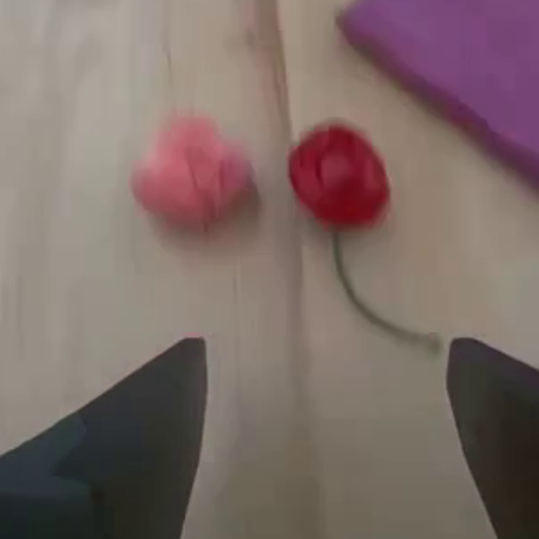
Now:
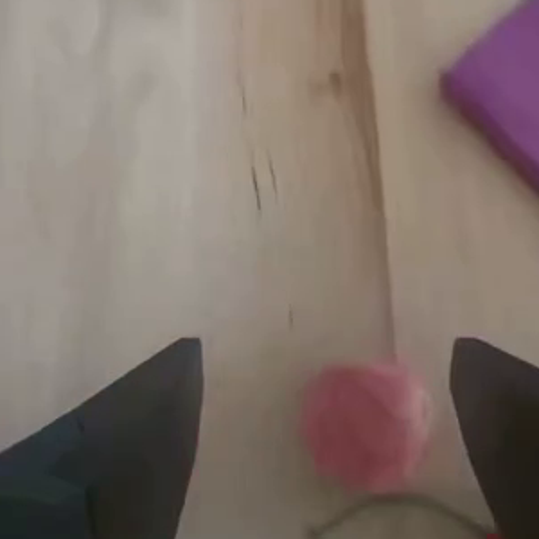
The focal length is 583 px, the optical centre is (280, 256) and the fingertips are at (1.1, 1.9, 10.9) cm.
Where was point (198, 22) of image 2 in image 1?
[133, 6]
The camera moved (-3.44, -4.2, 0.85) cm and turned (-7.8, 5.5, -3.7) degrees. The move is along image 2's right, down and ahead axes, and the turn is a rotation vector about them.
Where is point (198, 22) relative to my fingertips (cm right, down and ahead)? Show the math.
Match in image 1: (133, 6)
Lens distortion: small
With the camera's turn undone = (133, 6) rotated by (7.8, -5.5, 3.7) degrees = (79, -116)
Shift in y = -116 - 22 = -138 px
Pixels from centre = -116 - 256 = -372 px
Depth = (focal length * move down - pixels from centre * move ahead) / shift = (583 * (-4.2) - (-372) * 0.85) / (-138) = (-2448.6 - (-316.2)) / (-138) = -2132.4 / (-138) = 15.5 cm
Right of the camera = (x - centre x) * depth / focal length = (198 - 280) * 15.5 / 583 = -2.2 cm
Down from the camera = (y - centre y) * depth / focal length = (22 - 256) * 15.5 / 583 = -6.2 cm
Offset = (right, down, depth) - fingertips = (-2.2, -6.2, 15.5) - (1.1, 1.9, 10.9) = (-3.3, -8.1, 4.6) cm
Is that point where the fingertips would close? no
